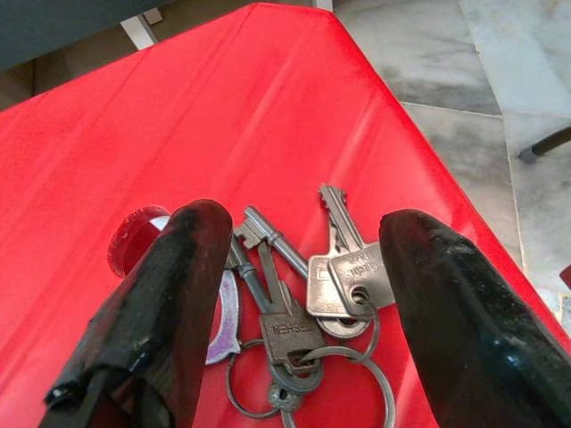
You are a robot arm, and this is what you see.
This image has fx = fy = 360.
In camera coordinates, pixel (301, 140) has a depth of sixteen centimetres.
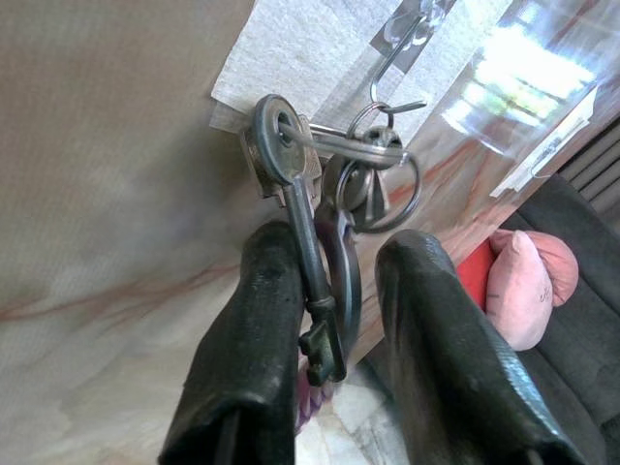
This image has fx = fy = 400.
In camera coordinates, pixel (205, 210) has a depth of ten centimetres.
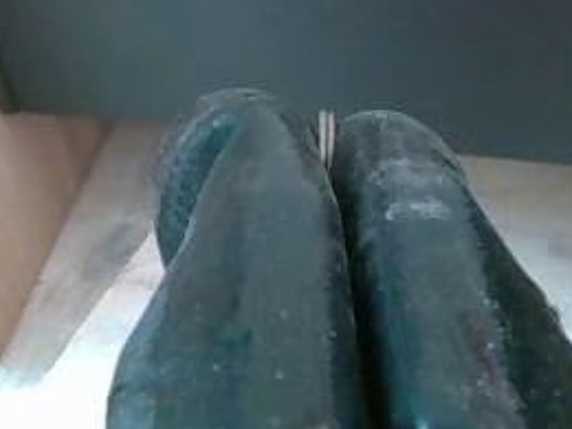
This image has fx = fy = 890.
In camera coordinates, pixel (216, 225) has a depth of seven centimetres.
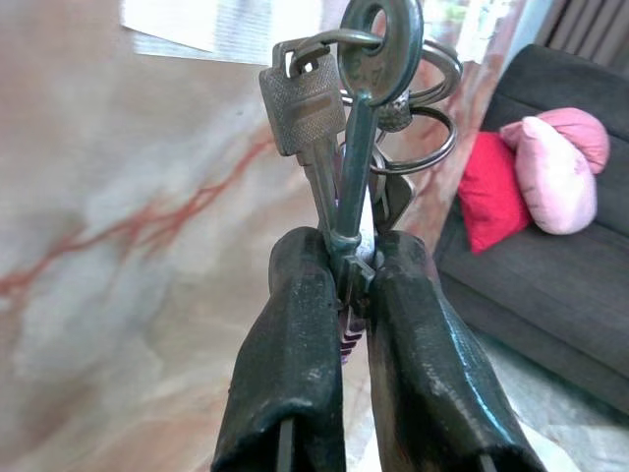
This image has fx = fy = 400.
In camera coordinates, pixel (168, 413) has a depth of twenty-two centimetres.
